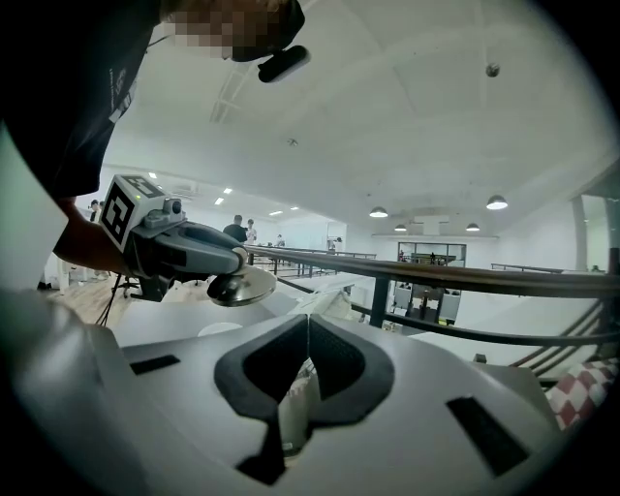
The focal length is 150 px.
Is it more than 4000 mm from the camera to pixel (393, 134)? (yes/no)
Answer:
No
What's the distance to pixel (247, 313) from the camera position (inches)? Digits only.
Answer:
22.7
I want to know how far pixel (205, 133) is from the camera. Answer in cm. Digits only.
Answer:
199.2
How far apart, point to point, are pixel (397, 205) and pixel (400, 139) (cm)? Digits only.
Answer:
310.4
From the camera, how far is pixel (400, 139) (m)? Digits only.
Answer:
2.433
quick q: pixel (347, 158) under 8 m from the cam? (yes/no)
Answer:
Yes
